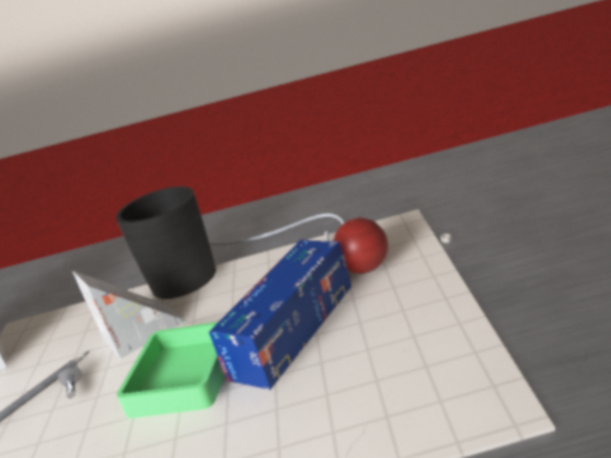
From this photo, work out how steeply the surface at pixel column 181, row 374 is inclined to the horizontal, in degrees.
0
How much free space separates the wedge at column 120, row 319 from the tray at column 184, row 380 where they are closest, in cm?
2.7
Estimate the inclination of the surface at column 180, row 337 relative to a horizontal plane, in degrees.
88
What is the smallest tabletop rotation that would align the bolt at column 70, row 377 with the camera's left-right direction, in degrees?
68
